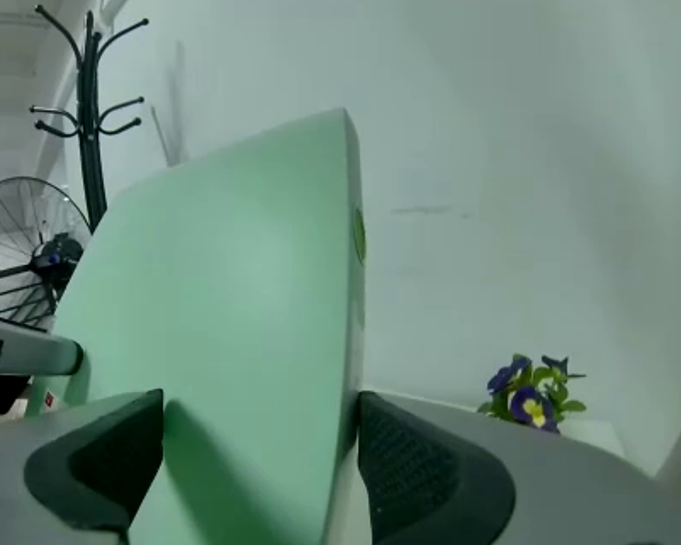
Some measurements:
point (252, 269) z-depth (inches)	4
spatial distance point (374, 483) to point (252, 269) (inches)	3
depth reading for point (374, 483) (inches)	3
